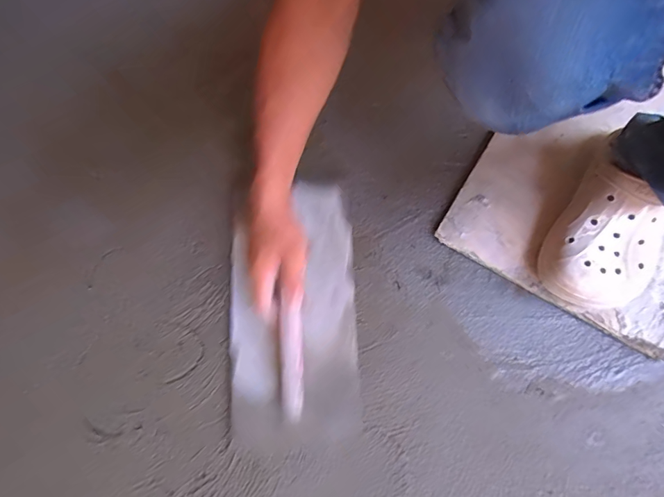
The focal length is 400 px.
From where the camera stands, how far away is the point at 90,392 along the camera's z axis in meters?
0.489

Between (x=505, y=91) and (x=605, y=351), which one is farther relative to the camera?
(x=605, y=351)

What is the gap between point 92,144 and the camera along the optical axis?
0.675 metres

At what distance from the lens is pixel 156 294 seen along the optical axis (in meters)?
0.529

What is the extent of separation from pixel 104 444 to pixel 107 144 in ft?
1.581

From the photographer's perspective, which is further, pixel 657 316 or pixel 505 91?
pixel 657 316

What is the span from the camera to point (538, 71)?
278 millimetres

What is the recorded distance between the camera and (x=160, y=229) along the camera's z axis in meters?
0.566

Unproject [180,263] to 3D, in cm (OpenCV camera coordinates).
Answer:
(-20.5, 2.0, 54.6)

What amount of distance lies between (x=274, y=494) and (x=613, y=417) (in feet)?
1.287

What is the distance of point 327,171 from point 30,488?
51.1 centimetres

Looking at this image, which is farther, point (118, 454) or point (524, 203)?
point (524, 203)

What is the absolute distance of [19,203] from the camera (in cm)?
65.1

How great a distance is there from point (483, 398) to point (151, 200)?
509 mm

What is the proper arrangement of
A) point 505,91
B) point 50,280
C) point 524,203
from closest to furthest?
point 505,91 < point 524,203 < point 50,280

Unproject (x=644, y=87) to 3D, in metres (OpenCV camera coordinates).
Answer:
(0.230, -0.119, 0.297)

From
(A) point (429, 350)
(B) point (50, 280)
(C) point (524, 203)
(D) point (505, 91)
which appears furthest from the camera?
(B) point (50, 280)

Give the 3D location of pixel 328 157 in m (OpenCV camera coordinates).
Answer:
(-0.004, -0.130, 0.582)

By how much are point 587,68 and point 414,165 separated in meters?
0.330

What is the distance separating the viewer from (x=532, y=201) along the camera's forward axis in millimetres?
559

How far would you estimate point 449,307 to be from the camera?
512 millimetres

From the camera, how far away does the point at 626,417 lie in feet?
1.509

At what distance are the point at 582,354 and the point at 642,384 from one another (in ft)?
0.229
